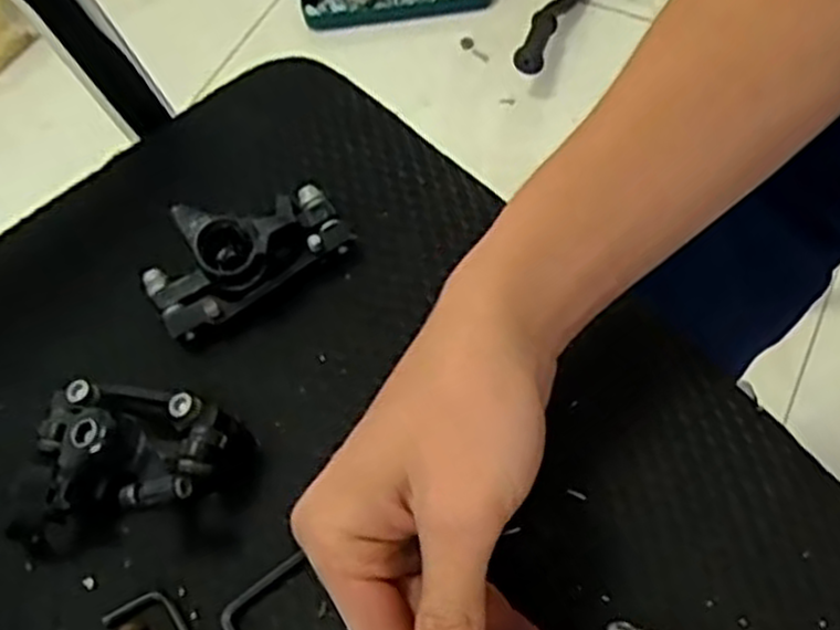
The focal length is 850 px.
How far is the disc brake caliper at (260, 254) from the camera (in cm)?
36.2
